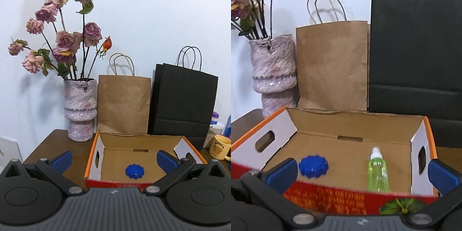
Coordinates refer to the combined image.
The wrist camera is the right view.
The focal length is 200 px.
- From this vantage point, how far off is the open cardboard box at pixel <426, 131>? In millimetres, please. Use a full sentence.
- The open cardboard box at pixel <426, 131> has a depth from the camera of 345 millimetres.
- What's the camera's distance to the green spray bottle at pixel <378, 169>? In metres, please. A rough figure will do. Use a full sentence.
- The estimated depth of the green spray bottle at pixel <378, 169> from the camera is 0.32 metres.
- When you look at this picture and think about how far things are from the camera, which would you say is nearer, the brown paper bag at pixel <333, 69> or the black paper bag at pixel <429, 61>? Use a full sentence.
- Comparing the brown paper bag at pixel <333, 69> and the black paper bag at pixel <429, 61>, the smaller distance from the camera belongs to the black paper bag.
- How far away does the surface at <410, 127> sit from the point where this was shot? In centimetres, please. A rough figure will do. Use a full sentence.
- Looking through the camera, the surface at <410, 127> is about 41 centimetres away.
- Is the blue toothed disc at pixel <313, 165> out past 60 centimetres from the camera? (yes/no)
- No
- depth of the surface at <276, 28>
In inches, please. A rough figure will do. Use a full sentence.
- The camera is separated from the surface at <276, 28> by 22 inches.
